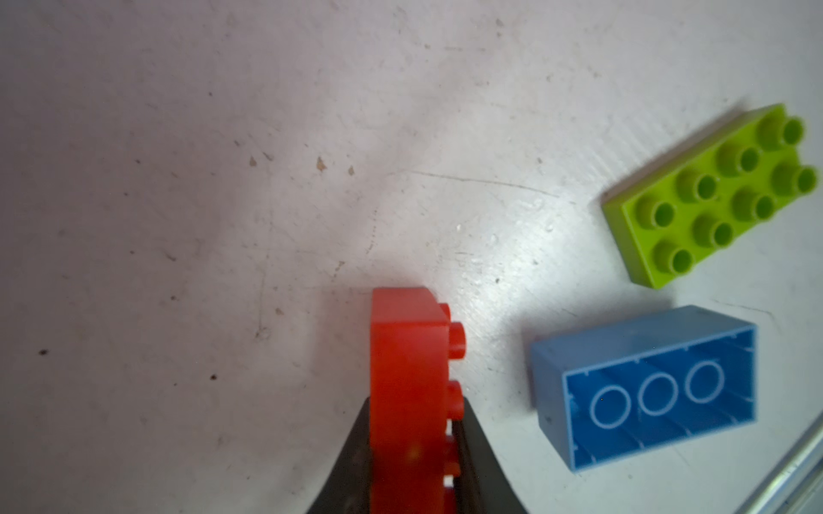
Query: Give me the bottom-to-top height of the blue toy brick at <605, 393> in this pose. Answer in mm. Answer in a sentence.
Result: In this pose, the height of the blue toy brick at <605, 393> is 24mm.
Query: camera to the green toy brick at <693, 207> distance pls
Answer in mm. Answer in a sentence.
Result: The z-distance from the camera to the green toy brick at <693, 207> is 96mm.
